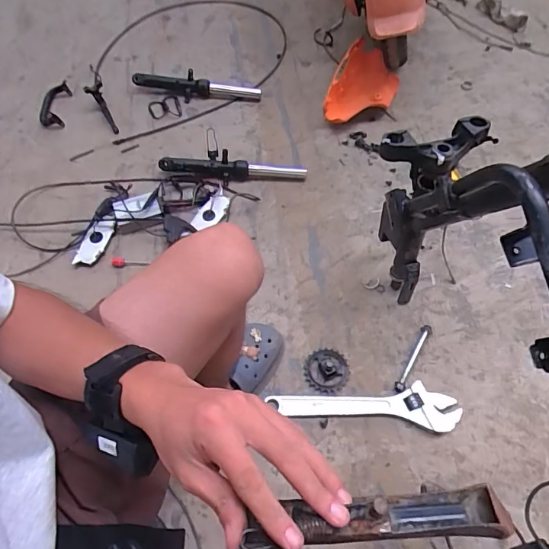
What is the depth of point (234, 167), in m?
1.044
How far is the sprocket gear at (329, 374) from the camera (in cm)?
83.7
